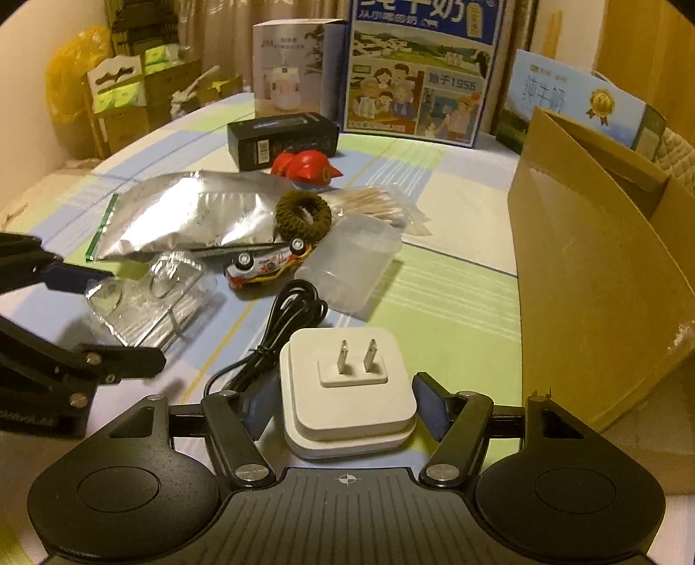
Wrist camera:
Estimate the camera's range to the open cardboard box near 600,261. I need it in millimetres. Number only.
117
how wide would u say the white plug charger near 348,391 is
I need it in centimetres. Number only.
5.3
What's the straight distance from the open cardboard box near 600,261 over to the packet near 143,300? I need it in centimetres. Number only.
24.4
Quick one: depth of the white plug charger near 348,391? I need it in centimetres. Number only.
12.6
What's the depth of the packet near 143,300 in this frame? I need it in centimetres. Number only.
16.8
